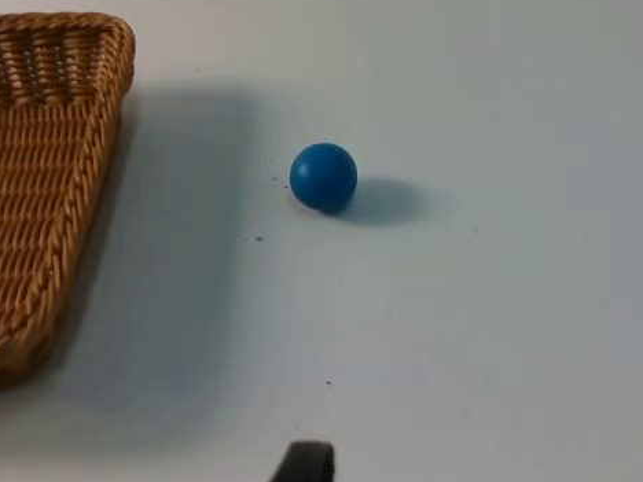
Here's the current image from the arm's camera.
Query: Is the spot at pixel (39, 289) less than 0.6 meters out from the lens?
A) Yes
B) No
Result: A)
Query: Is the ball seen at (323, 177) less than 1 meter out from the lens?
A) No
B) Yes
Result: B)
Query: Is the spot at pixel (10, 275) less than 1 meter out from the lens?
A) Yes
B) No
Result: A)
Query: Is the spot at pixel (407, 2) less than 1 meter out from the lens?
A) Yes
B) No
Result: A)
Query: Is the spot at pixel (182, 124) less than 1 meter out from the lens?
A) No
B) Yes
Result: B)
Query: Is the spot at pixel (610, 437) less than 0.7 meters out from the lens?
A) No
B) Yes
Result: B)
